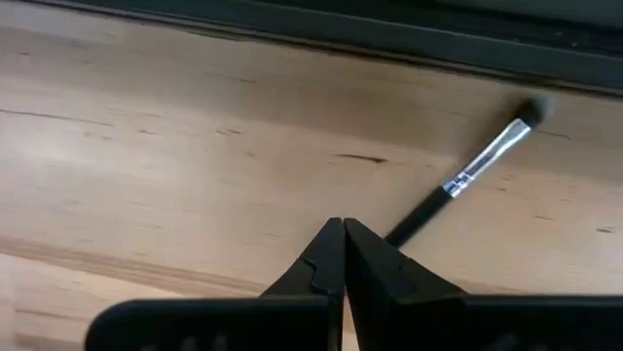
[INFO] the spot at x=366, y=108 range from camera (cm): 9.2
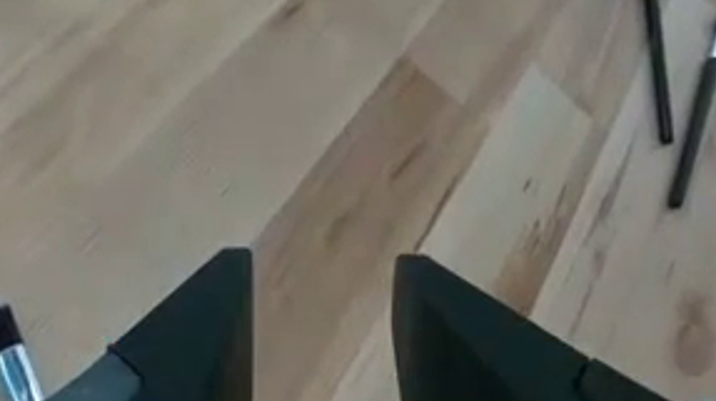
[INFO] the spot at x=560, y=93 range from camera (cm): 34.0
